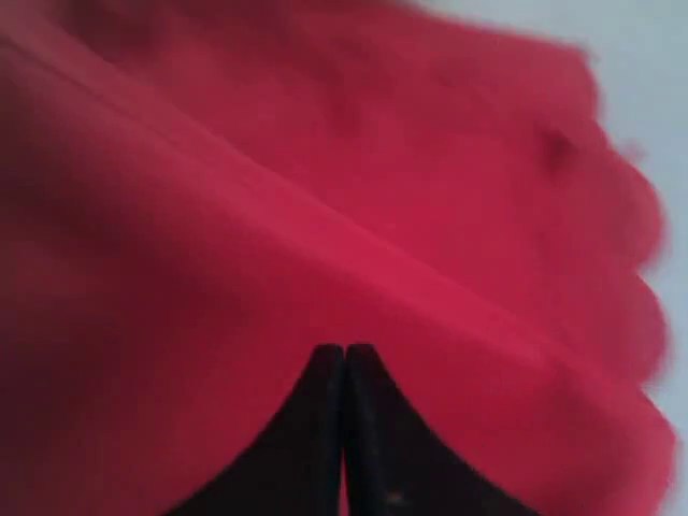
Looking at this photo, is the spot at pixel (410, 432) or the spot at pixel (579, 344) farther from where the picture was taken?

spot at pixel (579, 344)

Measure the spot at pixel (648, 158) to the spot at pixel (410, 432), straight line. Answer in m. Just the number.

0.183

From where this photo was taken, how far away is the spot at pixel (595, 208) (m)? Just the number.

0.203

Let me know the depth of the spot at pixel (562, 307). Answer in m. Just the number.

0.190

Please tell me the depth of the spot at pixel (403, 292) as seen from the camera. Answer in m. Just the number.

0.183

